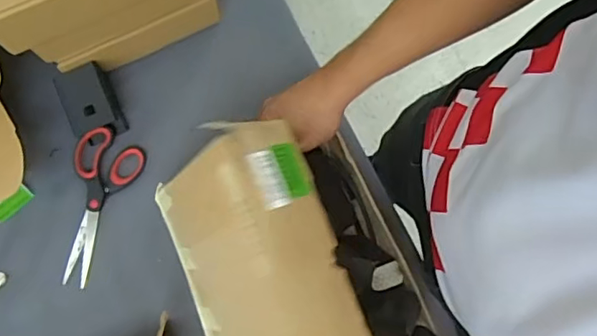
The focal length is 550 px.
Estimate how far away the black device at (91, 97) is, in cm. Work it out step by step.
Edges: (89, 63), (117, 134)
True size ≈ 9.3 cm
Size in pixels = √((117 - 89)² + (134 - 63)²) = 76 px
Depth = focal length · true size / size in pixels = 550 · 9.3 / 76 = 67.3 cm
